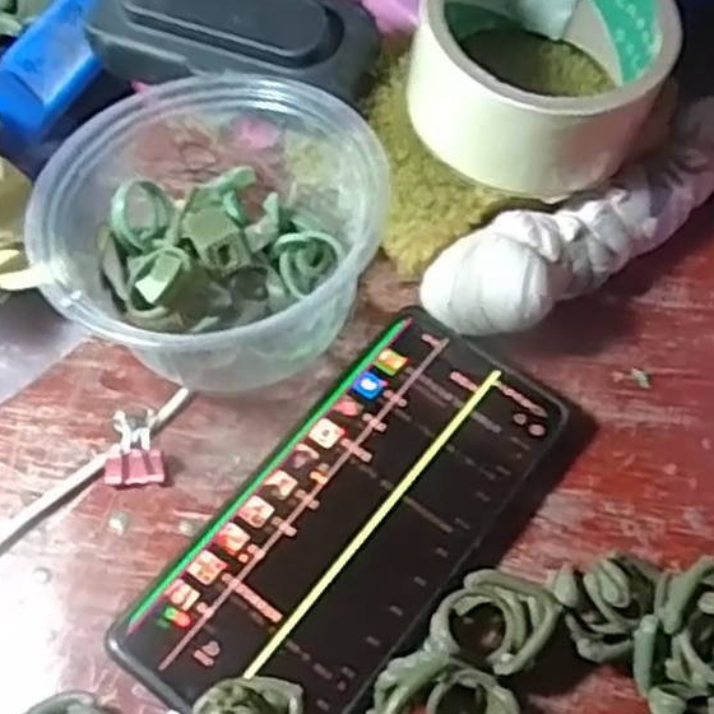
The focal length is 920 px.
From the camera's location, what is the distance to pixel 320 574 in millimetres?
291

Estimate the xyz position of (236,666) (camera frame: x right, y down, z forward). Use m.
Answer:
(-0.037, 0.095, 0.275)

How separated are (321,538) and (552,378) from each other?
0.354ft

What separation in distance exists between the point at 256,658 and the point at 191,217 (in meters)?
0.154

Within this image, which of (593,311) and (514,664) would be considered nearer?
(514,664)

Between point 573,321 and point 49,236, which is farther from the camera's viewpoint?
point 573,321

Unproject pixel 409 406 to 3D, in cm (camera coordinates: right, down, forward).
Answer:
(1.9, 1.7, 32.2)

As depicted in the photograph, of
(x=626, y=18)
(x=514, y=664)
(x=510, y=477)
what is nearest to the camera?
(x=514, y=664)

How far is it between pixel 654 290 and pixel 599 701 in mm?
162

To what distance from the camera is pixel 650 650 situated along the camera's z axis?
27.2 centimetres

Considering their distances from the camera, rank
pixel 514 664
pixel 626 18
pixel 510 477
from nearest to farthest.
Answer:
1. pixel 514 664
2. pixel 510 477
3. pixel 626 18

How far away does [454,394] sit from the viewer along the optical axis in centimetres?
32.4

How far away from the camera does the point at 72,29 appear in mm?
377

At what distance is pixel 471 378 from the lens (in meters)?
0.328

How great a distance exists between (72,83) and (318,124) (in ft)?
0.382

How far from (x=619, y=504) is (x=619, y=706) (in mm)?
69

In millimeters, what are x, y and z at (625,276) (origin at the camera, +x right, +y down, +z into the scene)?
(106, -32, 366)

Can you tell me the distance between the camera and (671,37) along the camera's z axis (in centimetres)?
31.4

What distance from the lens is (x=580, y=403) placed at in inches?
13.23

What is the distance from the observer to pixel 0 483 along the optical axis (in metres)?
0.314

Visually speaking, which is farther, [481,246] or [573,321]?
[573,321]

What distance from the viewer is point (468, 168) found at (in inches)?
13.28

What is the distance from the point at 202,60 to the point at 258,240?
0.077 m
